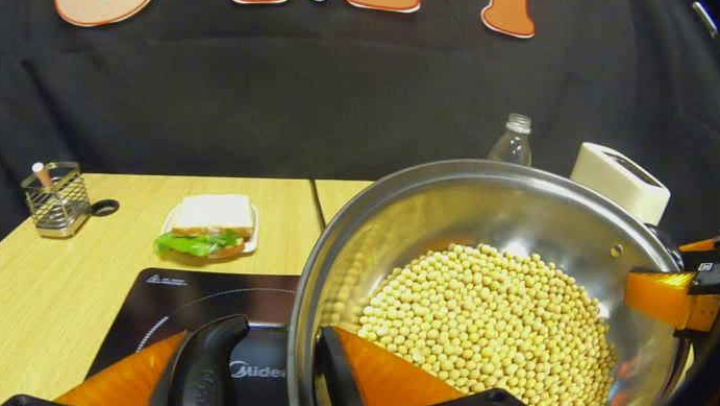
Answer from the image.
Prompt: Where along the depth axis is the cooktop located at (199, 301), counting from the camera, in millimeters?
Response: I'd estimate 283 millimetres.

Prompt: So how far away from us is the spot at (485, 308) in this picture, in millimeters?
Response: Around 212 millimetres.

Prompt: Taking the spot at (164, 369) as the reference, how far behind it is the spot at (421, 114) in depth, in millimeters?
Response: Roughly 601 millimetres.

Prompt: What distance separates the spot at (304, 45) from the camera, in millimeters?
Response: Maybe 569 millimetres.

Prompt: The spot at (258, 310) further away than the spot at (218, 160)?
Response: No.

